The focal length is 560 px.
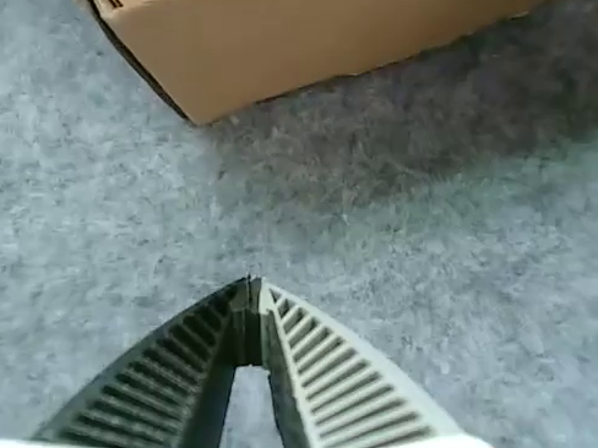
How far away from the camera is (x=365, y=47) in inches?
5.54

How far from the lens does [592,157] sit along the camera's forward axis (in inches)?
5.57

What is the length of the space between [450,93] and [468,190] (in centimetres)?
2.7

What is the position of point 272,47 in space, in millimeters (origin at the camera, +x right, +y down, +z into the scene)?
(-6, -41, 128)

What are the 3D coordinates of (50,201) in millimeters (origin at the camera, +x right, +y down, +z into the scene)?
(-73, -7, 160)

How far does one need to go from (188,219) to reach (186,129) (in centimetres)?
2.7

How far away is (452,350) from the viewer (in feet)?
0.446

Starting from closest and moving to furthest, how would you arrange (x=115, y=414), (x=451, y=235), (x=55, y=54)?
(x=115, y=414) → (x=451, y=235) → (x=55, y=54)

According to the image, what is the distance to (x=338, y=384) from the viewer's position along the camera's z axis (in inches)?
3.69

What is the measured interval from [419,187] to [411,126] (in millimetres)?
17

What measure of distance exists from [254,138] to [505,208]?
0.068 metres

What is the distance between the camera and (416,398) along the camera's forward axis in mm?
90

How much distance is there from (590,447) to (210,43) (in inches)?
4.79

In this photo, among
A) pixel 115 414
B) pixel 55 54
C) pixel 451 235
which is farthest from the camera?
pixel 55 54

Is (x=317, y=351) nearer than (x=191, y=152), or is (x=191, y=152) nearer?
(x=317, y=351)

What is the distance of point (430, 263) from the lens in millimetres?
141

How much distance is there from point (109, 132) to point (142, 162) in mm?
15

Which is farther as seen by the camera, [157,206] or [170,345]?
[157,206]

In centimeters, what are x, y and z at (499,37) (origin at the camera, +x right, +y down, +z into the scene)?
(5.4, -5.0, 15.1)

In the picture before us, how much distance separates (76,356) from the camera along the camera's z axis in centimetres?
14.8

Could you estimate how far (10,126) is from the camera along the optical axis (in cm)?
16.8

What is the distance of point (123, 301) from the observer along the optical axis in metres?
0.149
